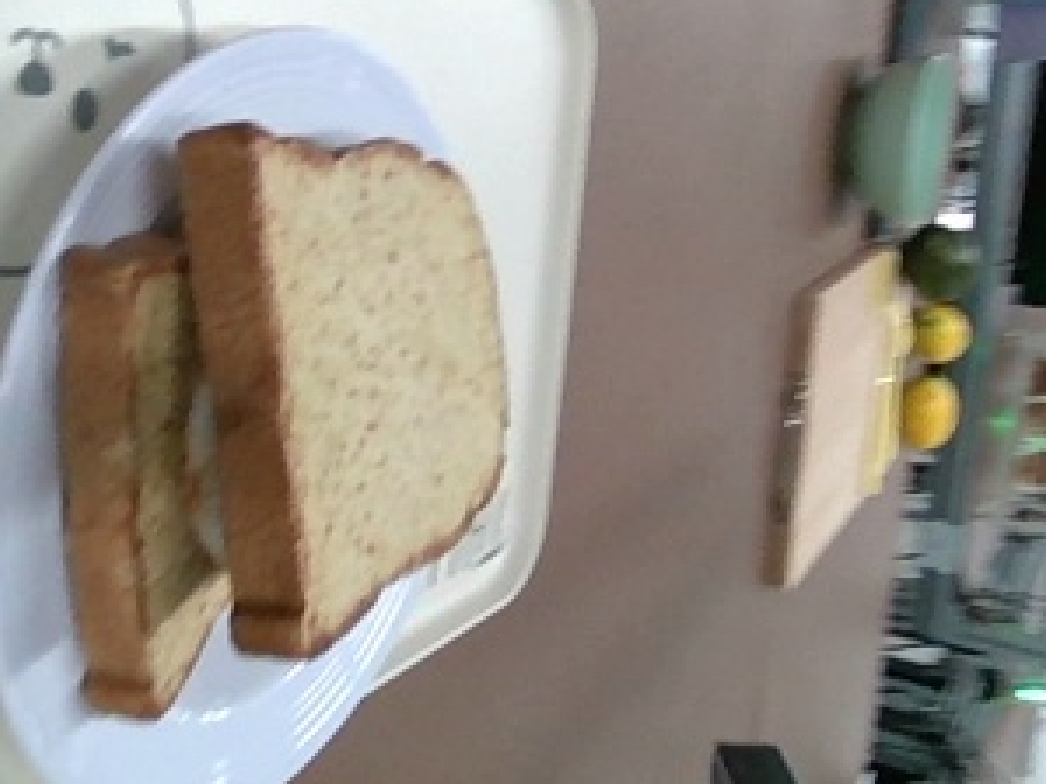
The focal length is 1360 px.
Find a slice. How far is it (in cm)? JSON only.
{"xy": [344, 285], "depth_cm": 32.2}
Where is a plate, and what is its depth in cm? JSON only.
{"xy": [253, 722], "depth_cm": 40.1}
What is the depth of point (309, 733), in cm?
42.3
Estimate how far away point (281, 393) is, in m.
0.293
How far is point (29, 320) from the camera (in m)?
0.289
